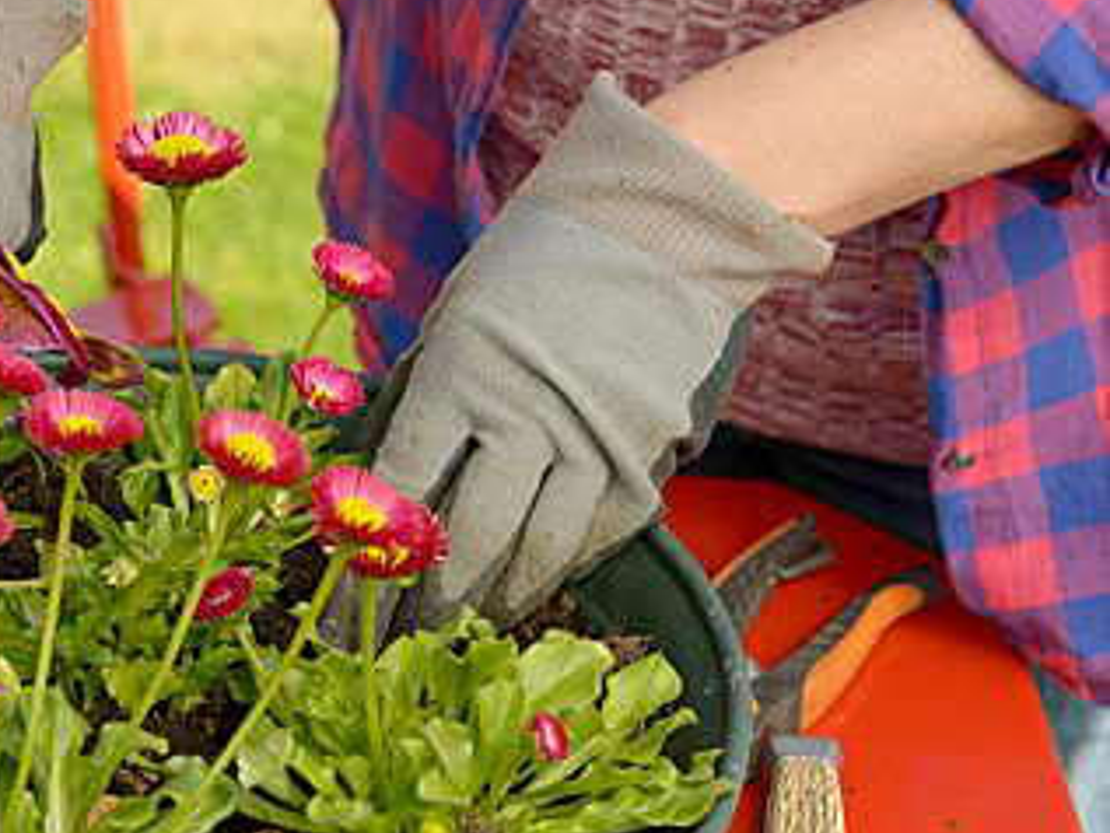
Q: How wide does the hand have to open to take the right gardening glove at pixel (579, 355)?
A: roughly 91 mm
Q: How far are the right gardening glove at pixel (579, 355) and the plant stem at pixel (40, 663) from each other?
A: roughly 204 mm
